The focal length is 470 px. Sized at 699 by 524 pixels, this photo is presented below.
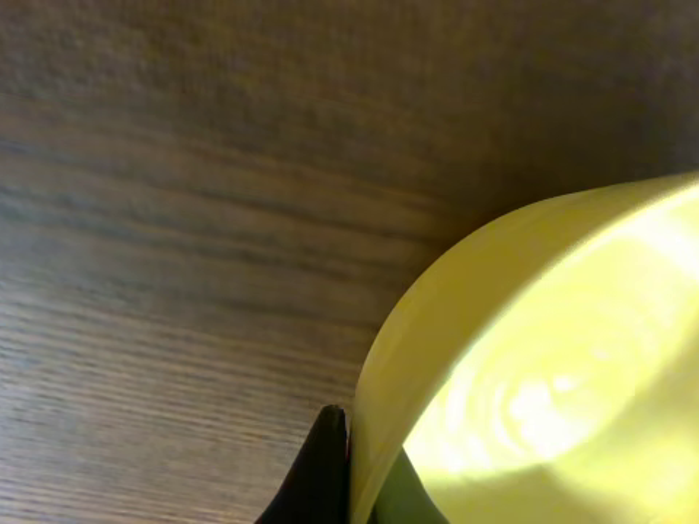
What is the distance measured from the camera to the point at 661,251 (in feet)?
0.34

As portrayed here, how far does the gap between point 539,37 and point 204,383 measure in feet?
0.33

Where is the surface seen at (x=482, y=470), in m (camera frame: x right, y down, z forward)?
(0.033, 0.052, 0.116)

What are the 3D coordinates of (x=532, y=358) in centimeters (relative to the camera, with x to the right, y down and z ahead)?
(4.2, 2.2, 10.7)

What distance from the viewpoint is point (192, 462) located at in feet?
0.36

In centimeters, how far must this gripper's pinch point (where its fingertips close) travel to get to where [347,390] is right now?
1.3

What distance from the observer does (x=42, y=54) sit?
0.277 ft

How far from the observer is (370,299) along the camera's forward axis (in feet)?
0.34

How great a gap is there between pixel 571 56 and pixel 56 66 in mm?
98

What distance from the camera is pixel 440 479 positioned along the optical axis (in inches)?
4.51

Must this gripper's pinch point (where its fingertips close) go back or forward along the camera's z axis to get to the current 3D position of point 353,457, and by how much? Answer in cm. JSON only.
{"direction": "back", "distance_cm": 1.7}

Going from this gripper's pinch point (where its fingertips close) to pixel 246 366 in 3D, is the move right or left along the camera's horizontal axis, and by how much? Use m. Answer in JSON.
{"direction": "left", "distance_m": 0.023}

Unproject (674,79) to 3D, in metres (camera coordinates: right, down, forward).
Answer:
(0.068, -0.038, 0.097)

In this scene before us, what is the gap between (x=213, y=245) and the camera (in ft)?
0.32

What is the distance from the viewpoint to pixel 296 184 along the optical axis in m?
0.10

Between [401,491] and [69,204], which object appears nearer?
[401,491]

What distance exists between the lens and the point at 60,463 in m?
0.10

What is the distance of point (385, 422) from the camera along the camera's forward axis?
0.08 m

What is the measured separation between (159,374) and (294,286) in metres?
0.04

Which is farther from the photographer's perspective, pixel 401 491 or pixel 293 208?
pixel 293 208

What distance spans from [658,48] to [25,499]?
16.9 cm

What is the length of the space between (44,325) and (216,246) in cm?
3.9

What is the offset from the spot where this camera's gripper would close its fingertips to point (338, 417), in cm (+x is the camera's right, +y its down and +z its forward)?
(-0.3, -0.6, -0.9)

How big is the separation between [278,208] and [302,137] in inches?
0.58
